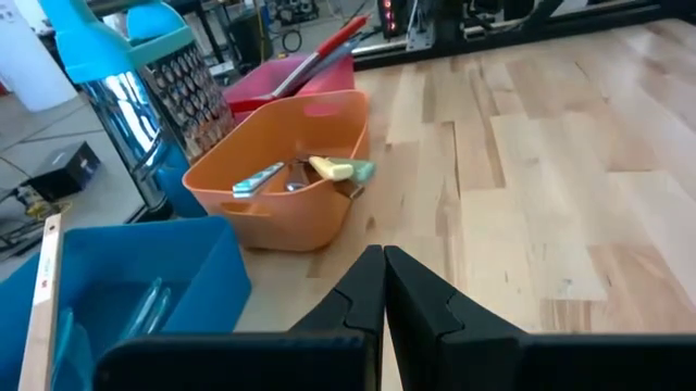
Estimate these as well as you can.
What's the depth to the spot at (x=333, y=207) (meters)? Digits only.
0.304
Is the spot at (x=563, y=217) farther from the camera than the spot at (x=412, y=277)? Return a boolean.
true
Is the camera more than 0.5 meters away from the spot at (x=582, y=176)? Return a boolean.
false
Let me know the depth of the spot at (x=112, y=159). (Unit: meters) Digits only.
2.569
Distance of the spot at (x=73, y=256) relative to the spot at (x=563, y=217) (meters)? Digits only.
0.428
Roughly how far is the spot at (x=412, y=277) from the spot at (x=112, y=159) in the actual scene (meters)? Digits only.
3.070
